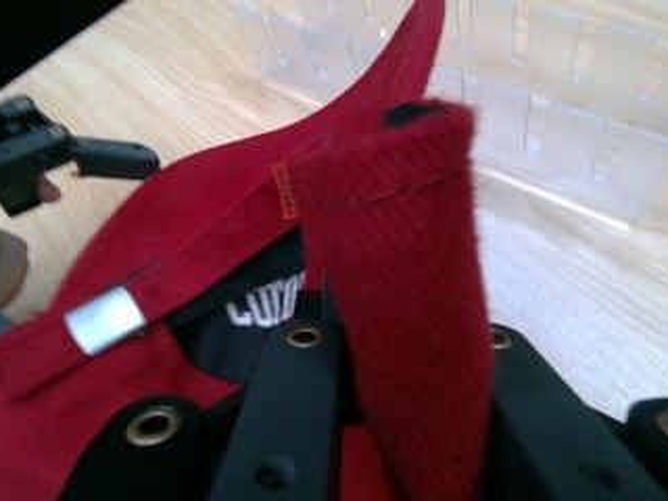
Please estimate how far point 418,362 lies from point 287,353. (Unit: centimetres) Roughly 2.5 cm
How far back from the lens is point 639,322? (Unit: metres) Roughly 0.236 m
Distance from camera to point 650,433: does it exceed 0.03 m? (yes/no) Yes
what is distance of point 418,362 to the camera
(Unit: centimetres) Roughly 6.4 cm
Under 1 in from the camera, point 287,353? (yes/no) No
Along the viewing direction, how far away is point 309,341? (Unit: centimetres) Roughly 8.4 cm
